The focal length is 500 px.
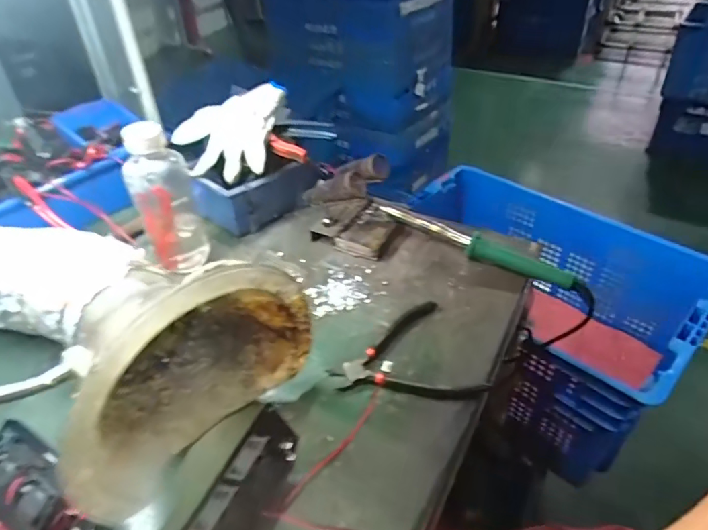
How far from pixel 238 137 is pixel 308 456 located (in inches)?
17.10

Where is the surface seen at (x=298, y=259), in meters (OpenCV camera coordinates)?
(-0.074, -0.007, 0.658)

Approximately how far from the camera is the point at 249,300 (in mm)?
427

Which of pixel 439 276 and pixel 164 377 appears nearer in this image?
pixel 164 377

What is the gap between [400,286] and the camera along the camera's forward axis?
604 millimetres

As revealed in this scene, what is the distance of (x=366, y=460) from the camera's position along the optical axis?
0.42 m

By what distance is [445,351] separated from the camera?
20.61 inches

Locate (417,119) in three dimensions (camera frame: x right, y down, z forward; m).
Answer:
(0.229, -0.525, 1.788)

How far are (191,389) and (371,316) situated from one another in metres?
0.21

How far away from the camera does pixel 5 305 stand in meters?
0.48

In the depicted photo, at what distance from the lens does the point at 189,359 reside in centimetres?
48.0

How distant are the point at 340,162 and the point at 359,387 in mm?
1436

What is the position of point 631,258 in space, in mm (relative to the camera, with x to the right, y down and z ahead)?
(599, -14, 1068)

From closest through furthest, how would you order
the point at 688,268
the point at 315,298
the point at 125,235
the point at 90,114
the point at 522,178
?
the point at 315,298 < the point at 125,235 < the point at 90,114 < the point at 688,268 < the point at 522,178

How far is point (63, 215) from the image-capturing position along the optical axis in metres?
0.66

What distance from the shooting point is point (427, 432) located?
1.469ft

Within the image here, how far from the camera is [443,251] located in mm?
636

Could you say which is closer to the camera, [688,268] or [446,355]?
[446,355]

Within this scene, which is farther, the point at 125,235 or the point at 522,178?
the point at 522,178

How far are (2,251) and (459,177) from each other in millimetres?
937

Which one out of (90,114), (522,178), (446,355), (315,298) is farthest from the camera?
(522,178)

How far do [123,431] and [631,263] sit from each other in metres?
1.04

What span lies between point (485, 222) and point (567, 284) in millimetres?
618
